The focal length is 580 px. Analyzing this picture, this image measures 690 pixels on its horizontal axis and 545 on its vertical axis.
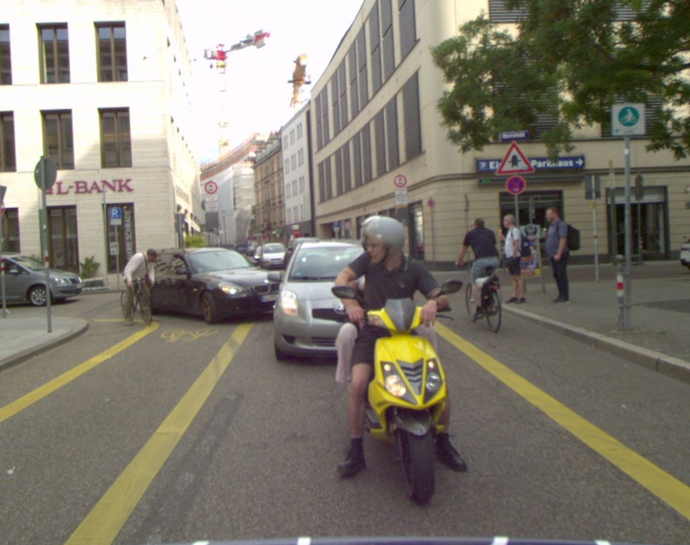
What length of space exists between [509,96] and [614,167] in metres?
13.5

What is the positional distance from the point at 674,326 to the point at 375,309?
22.2ft

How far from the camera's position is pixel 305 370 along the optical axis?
7.36 meters

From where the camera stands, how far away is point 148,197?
24.1 m

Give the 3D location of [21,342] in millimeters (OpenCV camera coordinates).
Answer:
(-5781, 1233, 10016)

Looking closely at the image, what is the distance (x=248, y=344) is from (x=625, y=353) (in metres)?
5.40

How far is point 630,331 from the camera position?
8830 mm

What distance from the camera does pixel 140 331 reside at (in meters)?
11.4

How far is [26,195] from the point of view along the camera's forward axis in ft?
76.8

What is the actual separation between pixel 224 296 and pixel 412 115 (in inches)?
867

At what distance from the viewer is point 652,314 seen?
33.2 feet

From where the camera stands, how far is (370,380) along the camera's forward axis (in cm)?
392

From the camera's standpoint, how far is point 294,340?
685 centimetres

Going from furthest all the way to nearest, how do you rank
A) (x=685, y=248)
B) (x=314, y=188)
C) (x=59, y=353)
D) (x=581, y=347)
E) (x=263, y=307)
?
(x=314, y=188)
(x=685, y=248)
(x=263, y=307)
(x=59, y=353)
(x=581, y=347)

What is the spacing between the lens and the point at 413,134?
29933 mm

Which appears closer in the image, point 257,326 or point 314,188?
point 257,326

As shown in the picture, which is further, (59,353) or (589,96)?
(589,96)

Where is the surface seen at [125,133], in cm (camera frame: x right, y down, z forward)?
(-1101, -696, 2800)

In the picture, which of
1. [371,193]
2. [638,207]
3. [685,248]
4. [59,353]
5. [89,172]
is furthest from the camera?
[371,193]

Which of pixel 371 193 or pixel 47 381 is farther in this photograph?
pixel 371 193

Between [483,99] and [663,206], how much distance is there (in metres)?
16.1

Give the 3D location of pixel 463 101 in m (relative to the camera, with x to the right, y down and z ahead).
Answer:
(3.31, -4.90, 16.66)

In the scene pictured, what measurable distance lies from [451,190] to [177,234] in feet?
39.7
